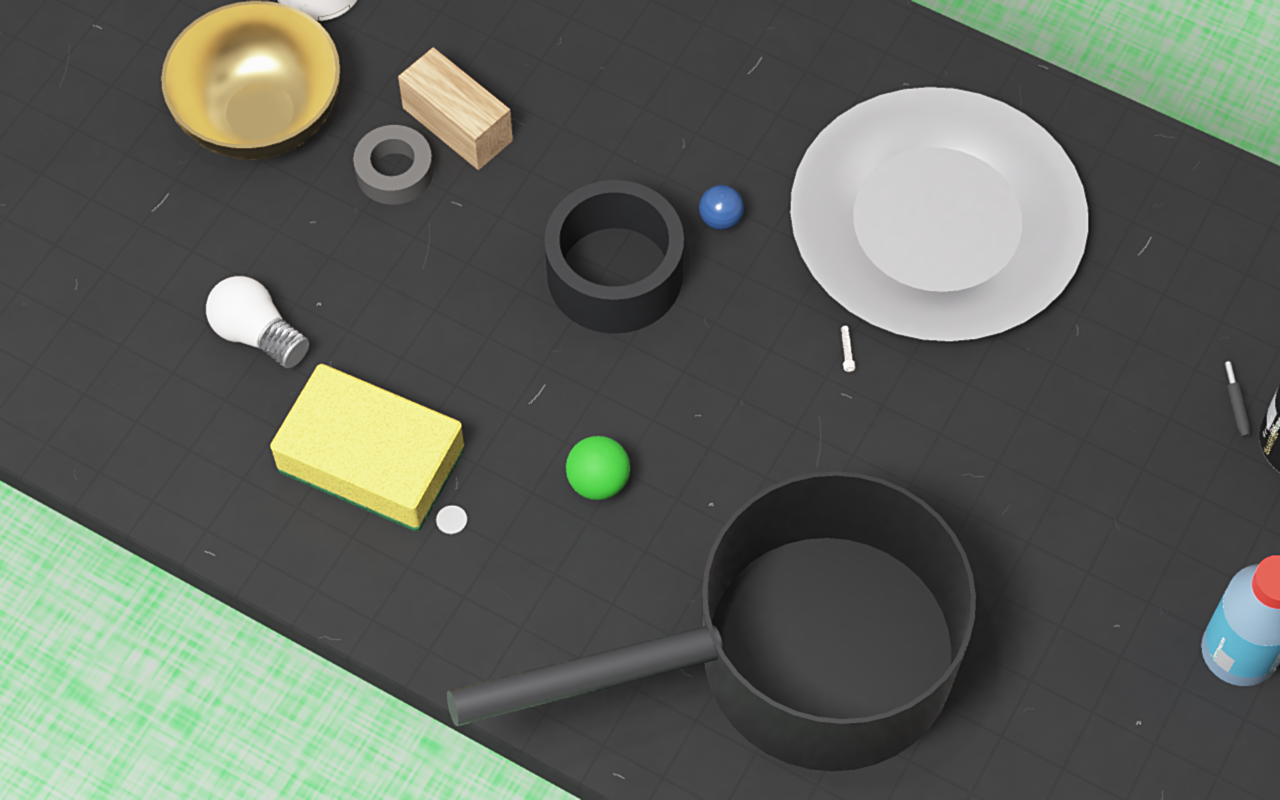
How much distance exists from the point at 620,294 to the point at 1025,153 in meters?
0.32

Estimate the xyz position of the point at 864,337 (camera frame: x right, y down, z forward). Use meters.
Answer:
(0.157, -0.044, 1.758)

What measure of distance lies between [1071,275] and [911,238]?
0.380 feet

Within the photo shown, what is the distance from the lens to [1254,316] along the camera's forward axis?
176.5cm

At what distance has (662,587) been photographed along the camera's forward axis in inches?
65.82

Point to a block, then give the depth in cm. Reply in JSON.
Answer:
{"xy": [455, 108], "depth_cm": 179.8}

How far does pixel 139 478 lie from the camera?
1710 mm

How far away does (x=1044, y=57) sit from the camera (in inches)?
103.00

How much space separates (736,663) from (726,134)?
0.41m

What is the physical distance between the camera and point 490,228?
180.0cm

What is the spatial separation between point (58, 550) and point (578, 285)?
0.84m

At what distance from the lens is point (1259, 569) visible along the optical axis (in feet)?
5.08

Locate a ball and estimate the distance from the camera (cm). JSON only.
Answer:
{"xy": [598, 468], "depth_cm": 166.7}

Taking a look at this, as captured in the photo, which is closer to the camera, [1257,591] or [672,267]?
[1257,591]

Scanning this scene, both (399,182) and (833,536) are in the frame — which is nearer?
(833,536)

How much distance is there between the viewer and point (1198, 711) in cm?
163.0

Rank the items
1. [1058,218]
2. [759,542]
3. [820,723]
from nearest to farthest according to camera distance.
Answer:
[820,723] → [759,542] → [1058,218]

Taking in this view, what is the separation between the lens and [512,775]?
225.9 cm

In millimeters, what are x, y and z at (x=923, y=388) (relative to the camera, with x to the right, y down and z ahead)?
(196, -8, 1740)
